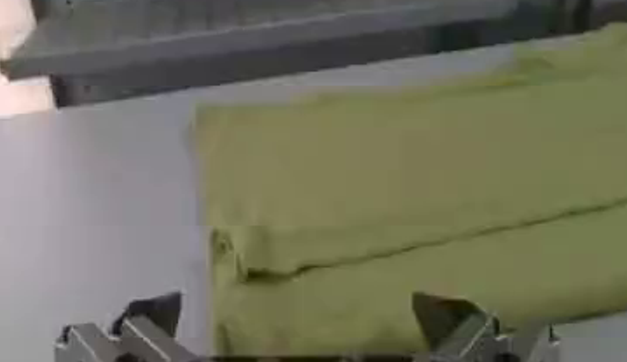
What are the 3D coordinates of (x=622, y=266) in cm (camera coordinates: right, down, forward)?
(13.9, 3.8, 27.3)

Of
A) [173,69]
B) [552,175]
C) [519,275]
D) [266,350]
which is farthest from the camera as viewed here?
[173,69]

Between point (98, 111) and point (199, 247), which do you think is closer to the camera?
point (199, 247)

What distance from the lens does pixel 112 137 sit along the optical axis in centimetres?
44.2

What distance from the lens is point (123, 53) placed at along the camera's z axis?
94.4 cm

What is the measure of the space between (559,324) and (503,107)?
223 millimetres

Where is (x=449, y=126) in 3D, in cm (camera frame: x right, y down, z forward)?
(9.5, -3.8, 41.4)

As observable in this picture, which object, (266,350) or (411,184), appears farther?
(411,184)

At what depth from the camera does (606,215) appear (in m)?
0.31

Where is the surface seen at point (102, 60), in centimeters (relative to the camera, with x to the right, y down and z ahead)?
(-35.9, -20.4, 94.4)

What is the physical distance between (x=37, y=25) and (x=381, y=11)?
68.5 centimetres

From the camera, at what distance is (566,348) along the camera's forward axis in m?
0.23

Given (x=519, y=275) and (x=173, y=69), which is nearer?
(x=519, y=275)

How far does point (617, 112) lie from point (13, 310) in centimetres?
40.0

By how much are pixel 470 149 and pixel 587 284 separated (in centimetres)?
13.6

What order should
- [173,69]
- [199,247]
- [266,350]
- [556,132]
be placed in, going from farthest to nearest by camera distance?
[173,69], [556,132], [199,247], [266,350]

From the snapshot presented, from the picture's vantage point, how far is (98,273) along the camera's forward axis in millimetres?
289

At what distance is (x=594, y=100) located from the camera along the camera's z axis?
44.1 centimetres

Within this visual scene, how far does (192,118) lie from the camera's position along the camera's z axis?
46.7cm

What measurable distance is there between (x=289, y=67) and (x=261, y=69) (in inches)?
2.63

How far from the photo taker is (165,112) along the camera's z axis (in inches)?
18.90

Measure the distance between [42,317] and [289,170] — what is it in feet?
0.57

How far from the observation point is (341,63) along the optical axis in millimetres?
1386
